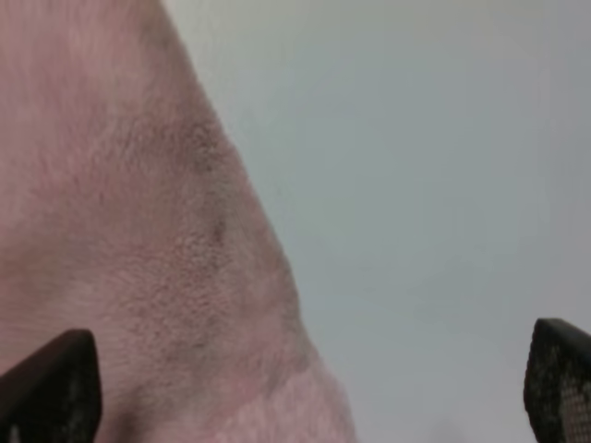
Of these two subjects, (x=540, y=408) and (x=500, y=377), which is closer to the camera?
(x=540, y=408)

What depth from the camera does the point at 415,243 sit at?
21.1 cm

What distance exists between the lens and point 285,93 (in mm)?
199

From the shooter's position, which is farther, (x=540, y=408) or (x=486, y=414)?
(x=486, y=414)

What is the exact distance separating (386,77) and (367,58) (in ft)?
0.034

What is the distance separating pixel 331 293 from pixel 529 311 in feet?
0.283

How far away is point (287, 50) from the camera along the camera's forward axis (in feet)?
0.659

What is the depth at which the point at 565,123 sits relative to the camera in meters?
0.241

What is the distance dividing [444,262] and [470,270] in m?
0.012

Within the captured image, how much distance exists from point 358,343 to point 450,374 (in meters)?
0.038

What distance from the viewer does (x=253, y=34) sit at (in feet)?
0.645

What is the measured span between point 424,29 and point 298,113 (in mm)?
66

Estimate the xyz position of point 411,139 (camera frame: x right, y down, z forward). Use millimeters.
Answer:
(44, -32, 216)

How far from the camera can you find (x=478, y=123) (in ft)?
0.745

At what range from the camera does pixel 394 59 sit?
21.7cm

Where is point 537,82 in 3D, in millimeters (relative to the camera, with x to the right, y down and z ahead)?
(101, -59, 239)

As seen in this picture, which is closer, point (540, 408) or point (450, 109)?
point (540, 408)

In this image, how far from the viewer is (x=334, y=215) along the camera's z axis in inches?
7.90

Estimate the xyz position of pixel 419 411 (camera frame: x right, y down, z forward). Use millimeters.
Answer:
(44, 68, 205)

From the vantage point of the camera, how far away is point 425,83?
0.220m

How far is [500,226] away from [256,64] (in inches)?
4.54
